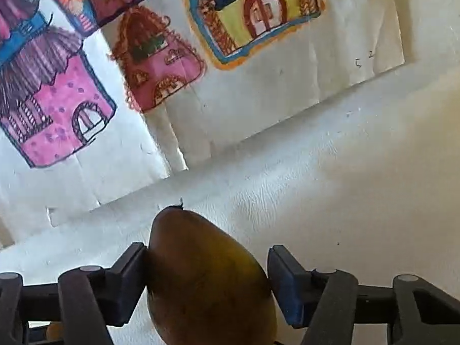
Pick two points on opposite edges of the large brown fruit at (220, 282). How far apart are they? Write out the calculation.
Actual span: about 4.2 cm
Opposite edges: (147, 282), (268, 282)
Span in pixels = 268 - 147 = 121 px
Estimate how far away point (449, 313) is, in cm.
7.0
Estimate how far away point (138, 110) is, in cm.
21.5
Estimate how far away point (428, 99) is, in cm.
23.8
